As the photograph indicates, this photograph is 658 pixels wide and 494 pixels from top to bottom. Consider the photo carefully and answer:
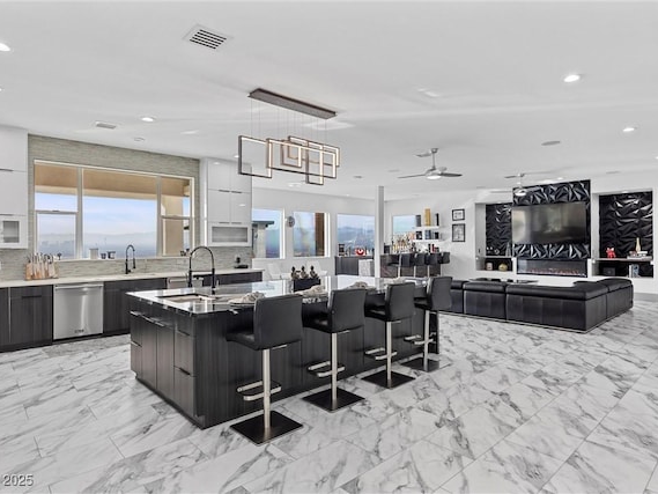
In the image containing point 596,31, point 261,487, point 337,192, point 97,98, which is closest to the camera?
point 261,487

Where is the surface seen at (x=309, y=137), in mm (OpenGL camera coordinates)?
(-283, 1598, -6199)

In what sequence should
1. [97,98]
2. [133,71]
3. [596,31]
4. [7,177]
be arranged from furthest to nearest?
[7,177], [97,98], [133,71], [596,31]

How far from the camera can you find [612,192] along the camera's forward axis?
9.86 meters

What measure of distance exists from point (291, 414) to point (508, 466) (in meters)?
1.61

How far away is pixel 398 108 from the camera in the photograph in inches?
188

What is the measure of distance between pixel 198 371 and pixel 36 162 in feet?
15.9

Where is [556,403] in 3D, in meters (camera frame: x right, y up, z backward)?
(1.94, -1.33, -3.58)

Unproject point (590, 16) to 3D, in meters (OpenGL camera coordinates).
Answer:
(1.75, 1.54, -2.81)

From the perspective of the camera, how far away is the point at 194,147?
22.1 feet

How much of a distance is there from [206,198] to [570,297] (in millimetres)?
6085

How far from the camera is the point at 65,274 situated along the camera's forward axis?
20.9ft

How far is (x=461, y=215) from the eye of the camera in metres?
13.6

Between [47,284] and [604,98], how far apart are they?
23.2 feet

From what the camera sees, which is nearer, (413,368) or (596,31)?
(596,31)

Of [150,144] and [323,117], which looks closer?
[323,117]

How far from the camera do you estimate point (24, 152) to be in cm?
573

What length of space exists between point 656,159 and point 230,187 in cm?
778

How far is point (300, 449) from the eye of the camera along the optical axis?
9.30 feet

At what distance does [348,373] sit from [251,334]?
1.48 m

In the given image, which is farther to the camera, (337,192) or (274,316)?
(337,192)

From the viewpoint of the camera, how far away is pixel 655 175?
358 inches

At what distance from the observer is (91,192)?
22.1 ft
